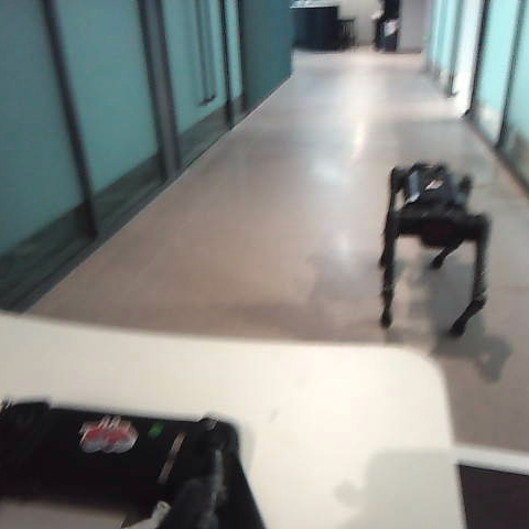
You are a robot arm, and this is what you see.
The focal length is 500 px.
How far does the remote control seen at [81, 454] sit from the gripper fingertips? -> That's about 14.0 in.
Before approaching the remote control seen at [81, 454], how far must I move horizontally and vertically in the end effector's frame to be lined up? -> It's 5.7 in to the left and 10.2 in down in the gripper's frame.
